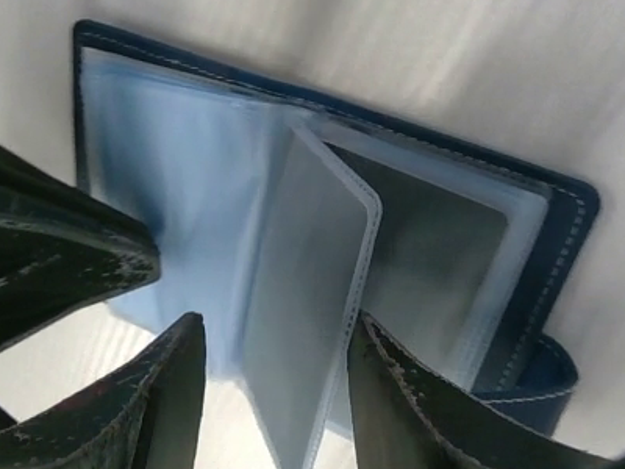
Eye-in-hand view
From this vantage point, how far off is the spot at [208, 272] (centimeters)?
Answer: It's about 19.7 centimeters away.
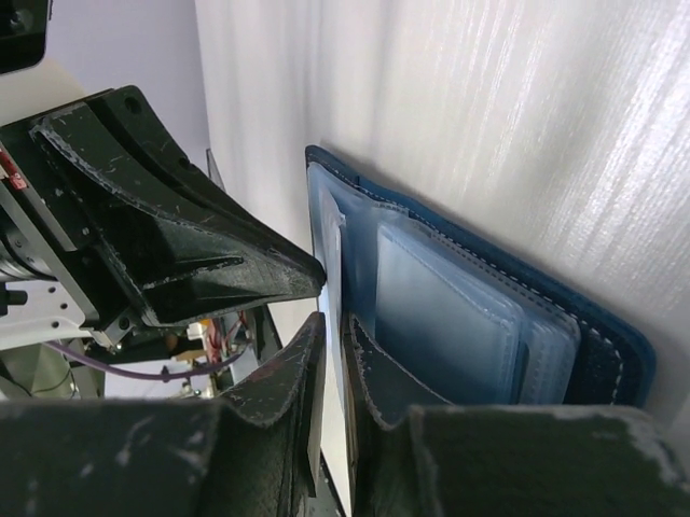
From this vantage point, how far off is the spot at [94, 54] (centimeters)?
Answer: It's about 57.5 centimeters away.
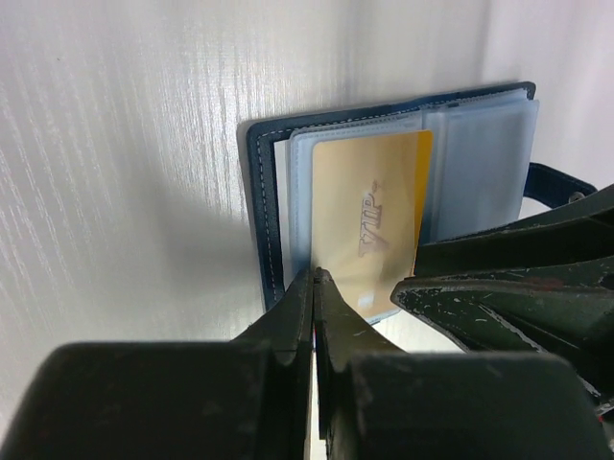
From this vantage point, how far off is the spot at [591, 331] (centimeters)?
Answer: It's about 12.2 centimeters away.
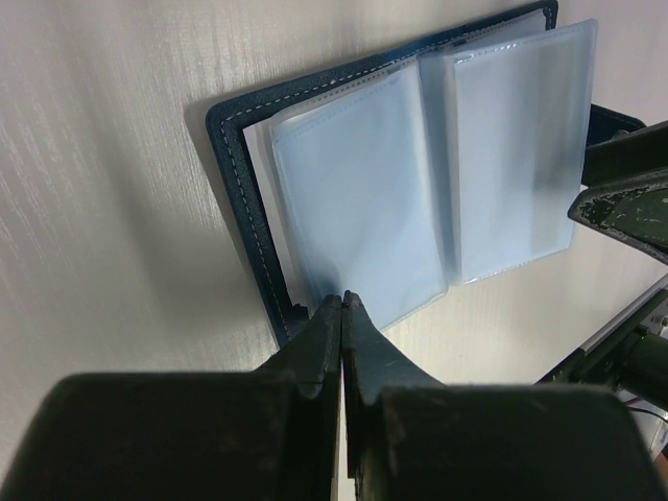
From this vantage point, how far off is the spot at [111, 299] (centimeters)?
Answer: It's about 10.7 centimeters away.
